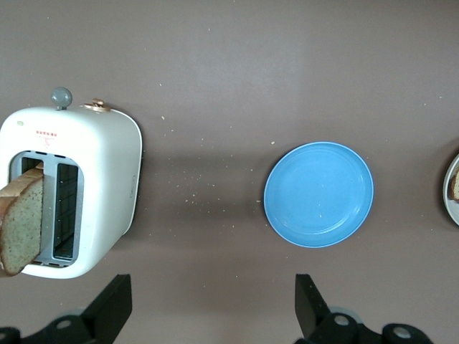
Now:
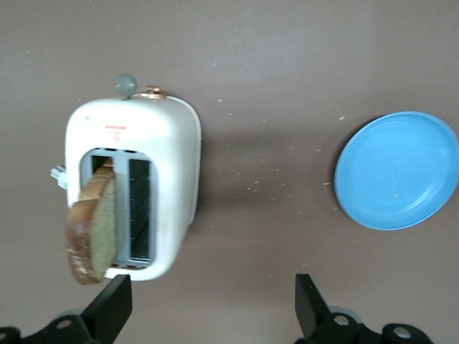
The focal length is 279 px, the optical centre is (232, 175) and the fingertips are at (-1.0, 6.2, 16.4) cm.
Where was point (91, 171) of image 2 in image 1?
[21, 171]
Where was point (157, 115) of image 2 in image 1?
[87, 126]
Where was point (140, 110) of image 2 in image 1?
[71, 120]
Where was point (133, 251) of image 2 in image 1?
[58, 250]
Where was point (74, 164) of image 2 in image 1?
[4, 164]
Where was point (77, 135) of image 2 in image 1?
[9, 137]
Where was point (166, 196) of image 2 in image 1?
[92, 199]
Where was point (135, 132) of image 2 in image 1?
[66, 139]
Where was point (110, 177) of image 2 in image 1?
[38, 178]
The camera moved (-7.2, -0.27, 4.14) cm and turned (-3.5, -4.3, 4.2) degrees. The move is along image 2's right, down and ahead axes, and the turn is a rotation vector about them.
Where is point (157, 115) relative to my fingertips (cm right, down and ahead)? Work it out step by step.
Match in image 1: (87, 126)
Lens distortion: small
Corrected for the turn = (87, 126) rotated by (3.5, 4.3, -4.2) degrees = (107, 120)
Shift in x = 107 − 157 = -50 px
Pixels from centre = 107 − 232 = -125 px
Depth = (focal length × move right − pixels from centre × move ahead) / shift = (279 × (-7.2) − (-125) × 4.14) / (-50) = (-2008.8 − (-517.5)) / (-50) = -1491.3 / (-50) = 29.8 cm
Right of the camera = (x − centre x) × depth / focal length = (157 − 232) × 29.8 / 279 = -8.0 cm
Down from the camera = (y − centre y) × depth / focal length = (115 − 175) × 29.8 / 279 = -6.4 cm
From the fingertips = (right, down, depth) − fingertips = (-8.0, -6.4, 29.8) − (-1.0, 6.2, 16.4) = (-7.0, -12.6, 13.4) cm
Would closing now pinch that exact spot? no
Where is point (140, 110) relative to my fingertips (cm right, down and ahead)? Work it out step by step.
Match in image 1: (71, 120)
Lens distortion: small
Corrected for the turn = (71, 120) rotated by (3.5, 4.3, -4.2) degrees = (92, 116)
Shift in x = 92 − 140 = -48 px
Pixels from centre = 92 − 232 = -140 px
Depth = (focal length × move right − pixels from centre × move ahead) / shift = (279 × (-7.2) − (-140) × 4.14) / (-48) = (-2008.8 − (-579.6)) / (-48) = -1429.2 / (-48) = 29.8 cm
Right of the camera = (x − centre x) × depth / focal length = (140 − 232) × 29.8 / 279 = -9.8 cm
Down from the camera = (y − centre y) × depth / focal length = (110 − 175) × 29.8 / 279 = -6.9 cm
From the fingertips = (right, down, depth) − fingertips = (-9.8, -6.9, 29.8) − (-1.0, 6.2, 16.4) = (-8.8, -13.1, 13.4) cm
Would closing now pinch that exact spot? no
